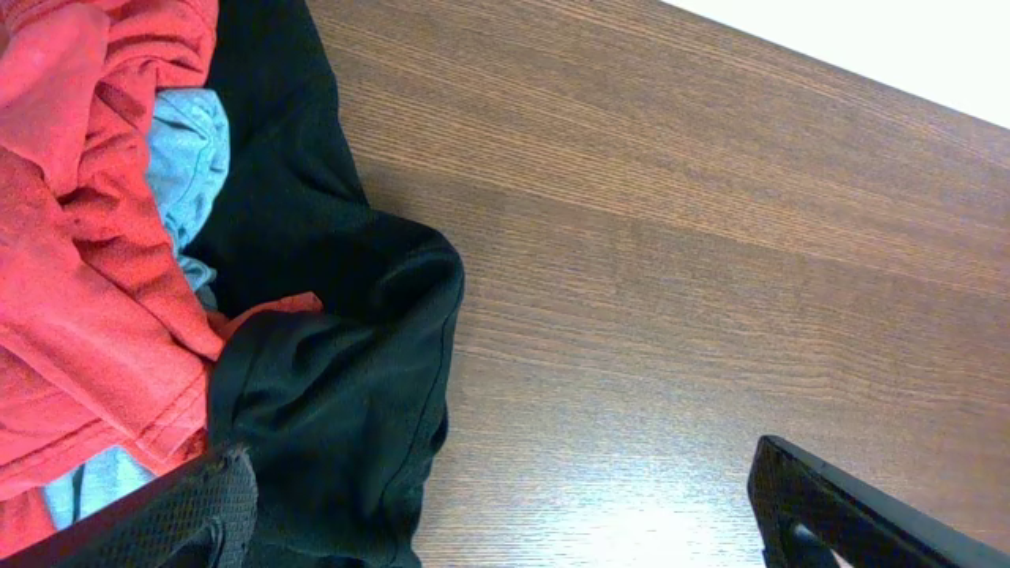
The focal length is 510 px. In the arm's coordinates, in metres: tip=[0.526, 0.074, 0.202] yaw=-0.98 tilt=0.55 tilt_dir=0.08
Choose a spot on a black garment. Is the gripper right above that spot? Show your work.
Black garment: pixel (316, 363)
Going straight down, the gripper lands at: (409, 357)
Gap right in the picture ≈ -0.042 m
Gap up in the picture ≈ 0.000 m
Picture right, in the arm's axes = (cos(yaw), sin(yaw)) = (cos(-0.98), sin(-0.98)) = (0.557, -0.830)
Picture up, in the arm's axes = (-sin(yaw), cos(yaw)) = (0.830, 0.557)
Move = gap right * picture right + gap up * picture up = -0.042 * (0.557, -0.830) + 0.000 * (0.830, 0.557) = (-0.023, 0.035) m
Target = tip + move = (0.526, 0.074) + (-0.023, 0.035) = (0.503, 0.109) m
Length of the move = sqrt((-0.023)^2 + 0.035^2) = 0.042 m
Lined up (within 0.02 m)? 0.042 >= 0.02, so no
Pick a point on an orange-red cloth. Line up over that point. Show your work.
Orange-red cloth: pixel (79, 284)
Going straight down, the gripper lands at: (409, 357)
Gap right in the picture ≈ -0.129 m
Gap up in the picture ≈ 0.034 m
Picture right, in the arm's axes = (cos(yaw), sin(yaw)) = (cos(-0.98), sin(-0.98)) = (0.557, -0.830)
Picture up, in the arm's axes = (-sin(yaw), cos(yaw)) = (0.830, 0.557)
Move = gap right * picture right + gap up * picture up = -0.129 * (0.557, -0.830) + 0.034 * (0.830, 0.557) = (-0.044, 0.126) m
Target = tip + move = (0.526, 0.074) + (-0.044, 0.126) = (0.482, 0.200) m
Length of the move = sqrt((-0.044)^2 + 0.126^2) = 0.133 m
Already lined up (within 0.02 m)? 0.133 >= 0.02, so no
